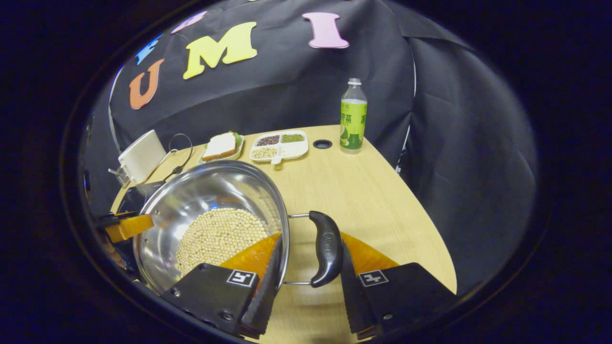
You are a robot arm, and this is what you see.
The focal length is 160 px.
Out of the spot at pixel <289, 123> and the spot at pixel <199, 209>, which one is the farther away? the spot at pixel <289, 123>
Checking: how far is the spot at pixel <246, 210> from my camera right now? 0.227 metres
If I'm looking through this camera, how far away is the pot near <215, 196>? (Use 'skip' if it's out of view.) 0.235 metres
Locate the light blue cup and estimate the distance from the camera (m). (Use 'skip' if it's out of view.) skip
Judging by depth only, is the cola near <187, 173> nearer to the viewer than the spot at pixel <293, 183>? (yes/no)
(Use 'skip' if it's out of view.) skip
